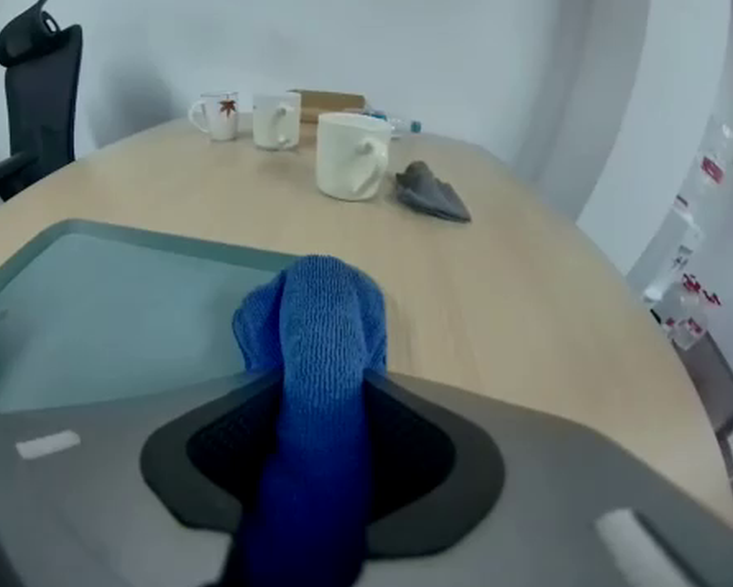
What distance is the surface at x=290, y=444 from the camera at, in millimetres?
About 85 mm.
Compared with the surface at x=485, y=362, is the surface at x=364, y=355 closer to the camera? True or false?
true
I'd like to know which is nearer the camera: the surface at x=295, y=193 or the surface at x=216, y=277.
The surface at x=216, y=277 is the nearer one.
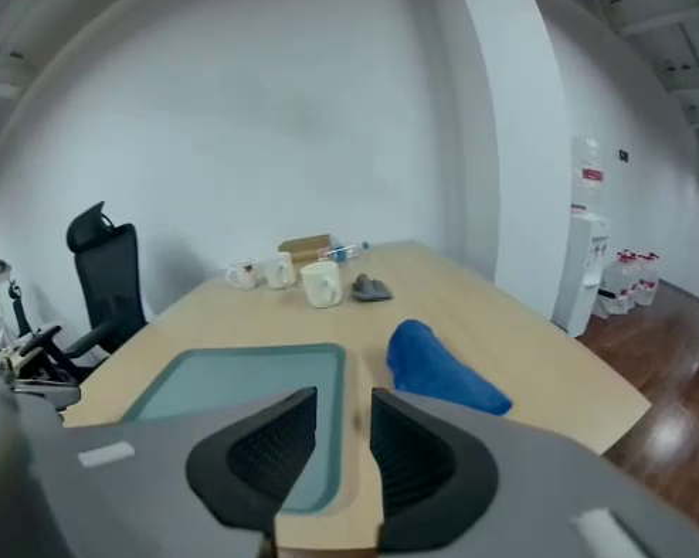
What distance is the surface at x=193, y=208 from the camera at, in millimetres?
About 889 mm.
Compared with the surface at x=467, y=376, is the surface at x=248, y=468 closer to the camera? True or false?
true
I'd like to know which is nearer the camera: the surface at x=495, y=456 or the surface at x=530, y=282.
The surface at x=495, y=456 is the nearer one.
